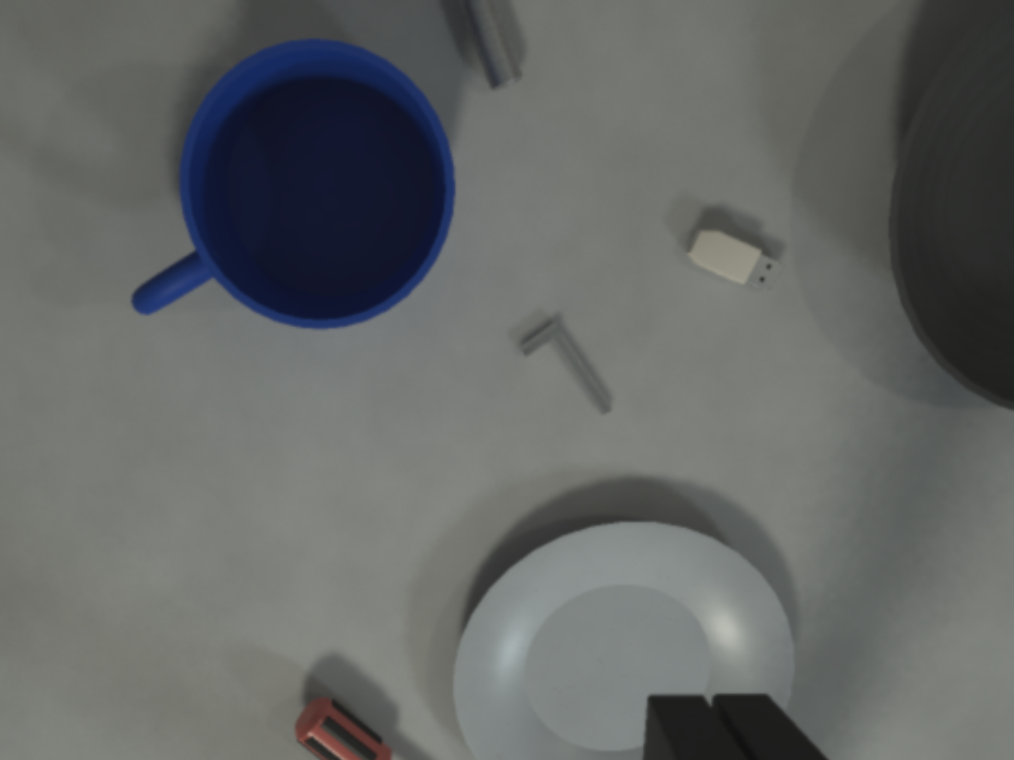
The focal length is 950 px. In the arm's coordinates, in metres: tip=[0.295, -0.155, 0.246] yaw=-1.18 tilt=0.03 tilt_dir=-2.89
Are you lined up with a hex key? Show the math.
Hex key: at (572, 362)
Spot straight below the gripper: (480, 356)
Gap right in the image ≈ 0.038 m
Gap up in the image ≈ -0.003 m
Image right, in the arm's axes = (cos(yaw), sin(yaw)) = (cos(-1.18), sin(-1.18)) = (0.381, -0.925)
Image up, in the arm's axes = (-sin(yaw), cos(yaw)) = (0.925, 0.381)
Move = gap right × image right + gap up × image up = 0.038 × (0.381, -0.925) + (-0.003) × (0.925, 0.381) = (0.012, -0.036) m
New position = tip + move = (0.295, -0.155) + (0.012, -0.036) = (0.307, -0.191) m
Distance to move = √(0.012² + (-0.036)²) = 0.038 m
Lined up (within 0.02 m)? 0.038 ≥ 0.02, so no
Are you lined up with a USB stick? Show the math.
USB stick: at (734, 259)
Spot straight below the gripper: (480, 356)
Gap right in the image ≈ 0.098 m
Gap up in the image ≈ 0.039 m
Image right, in the arm's axes = (cos(yaw), sin(yaw)) = (cos(-1.18), sin(-1.18)) = (0.381, -0.925)
Image up, in the arm's axes = (-sin(yaw), cos(yaw)) = (0.925, 0.381)
Move = gap right × image right + gap up × image up = 0.098 × (0.381, -0.925) + 0.039 × (0.925, 0.381) = (0.073, -0.076) m
New position = tip + move = (0.295, -0.155) + (0.073, -0.076) = (0.368, -0.231) m
Distance to move = √(0.073² + (-0.076)²) = 0.105 m
Lined up (within 0.02 m)? 0.105 ≥ 0.02, so no
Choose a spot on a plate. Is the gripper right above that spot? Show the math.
Plate: at (601, 655)
Spot straight below the gripper: (480, 356)
Gap right in the image ≈ 0.058 m
Gap up in the image ≈ -0.137 m
Image right, in the arm's axes = (cos(yaw), sin(yaw)) = (cos(-1.18), sin(-1.18)) = (0.381, -0.925)
Image up, in the arm's axes = (-sin(yaw), cos(yaw)) = (0.925, 0.381)
Move = gap right × image right + gap up × image up = 0.058 × (0.381, -0.925) + (-0.137) × (0.925, 0.381) = (-0.105, -0.106) m
New position = tip + move = (0.295, -0.155) + (-0.105, -0.106) = (0.190, -0.261) m
Distance to move = √((-0.105)² + (-0.106)²) = 0.149 m
Lined up (within 0.02 m)? 0.149 ≥ 0.02, so no
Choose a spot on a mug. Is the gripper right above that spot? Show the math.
Mug: at (312, 187)
Spot straight below the gripper: (480, 356)
Gap right in the image ≈ -0.067 m
Gap up in the image ≈ 0.068 m
Image right, in the arm's axes = (cos(yaw), sin(yaw)) = (cos(-1.18), sin(-1.18)) = (0.381, -0.925)
Image up, in the arm's axes = (-sin(yaw), cos(yaw)) = (0.925, 0.381)
Move = gap right × image right + gap up × image up = -0.067 × (0.381, -0.925) + 0.068 × (0.925, 0.381) = (0.037, 0.088) m
New position = tip + move = (0.295, -0.155) + (0.037, 0.088) = (0.332, -0.067) m
Distance to move = √(0.037² + 0.088²) = 0.095 m
Lined up (within 0.02 m)? 0.095 ≥ 0.02, so no
